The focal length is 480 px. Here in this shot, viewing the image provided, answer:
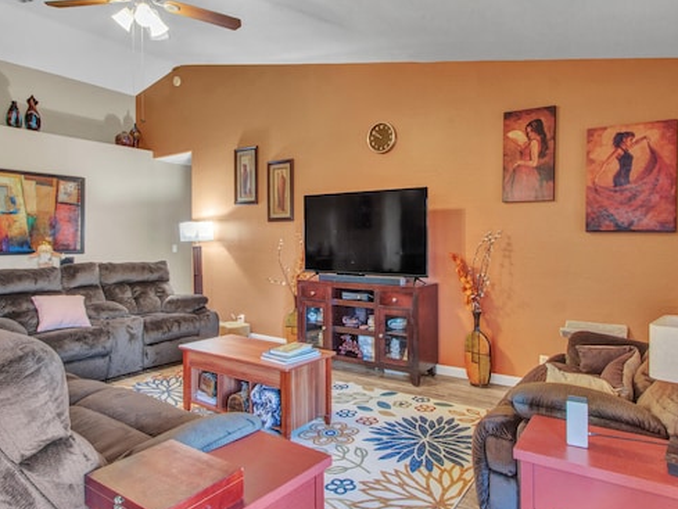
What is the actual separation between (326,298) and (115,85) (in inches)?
181

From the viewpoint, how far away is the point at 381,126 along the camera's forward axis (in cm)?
461

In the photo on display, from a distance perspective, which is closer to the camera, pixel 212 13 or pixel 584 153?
pixel 212 13

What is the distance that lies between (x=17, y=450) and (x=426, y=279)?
3.63 m

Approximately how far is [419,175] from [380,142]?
1.77 ft

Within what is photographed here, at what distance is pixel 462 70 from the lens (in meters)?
4.13

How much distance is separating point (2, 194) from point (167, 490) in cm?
568

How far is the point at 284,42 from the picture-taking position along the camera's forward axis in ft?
12.8

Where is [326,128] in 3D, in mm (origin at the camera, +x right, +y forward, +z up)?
(-131, 5029, 1347)

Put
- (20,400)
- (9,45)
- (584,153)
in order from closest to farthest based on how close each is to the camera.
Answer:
(20,400) → (584,153) → (9,45)

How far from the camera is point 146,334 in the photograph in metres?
4.48

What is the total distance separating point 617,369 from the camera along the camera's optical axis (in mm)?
2497

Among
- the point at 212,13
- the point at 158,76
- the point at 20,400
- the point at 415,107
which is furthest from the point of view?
the point at 158,76

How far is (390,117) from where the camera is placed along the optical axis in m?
4.57

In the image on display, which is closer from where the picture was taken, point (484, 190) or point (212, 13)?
point (212, 13)

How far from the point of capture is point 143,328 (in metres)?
4.48

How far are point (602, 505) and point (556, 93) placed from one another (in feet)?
10.3

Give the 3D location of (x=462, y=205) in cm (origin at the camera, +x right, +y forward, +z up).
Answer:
(109, 420, 43)

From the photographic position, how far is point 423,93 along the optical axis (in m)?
4.36

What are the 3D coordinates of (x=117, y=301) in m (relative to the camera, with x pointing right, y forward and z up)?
(-2.24, 4.92, -0.47)

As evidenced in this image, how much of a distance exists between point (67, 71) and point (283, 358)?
5344 mm

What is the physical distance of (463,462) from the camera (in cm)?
272

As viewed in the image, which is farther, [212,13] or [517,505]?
[212,13]
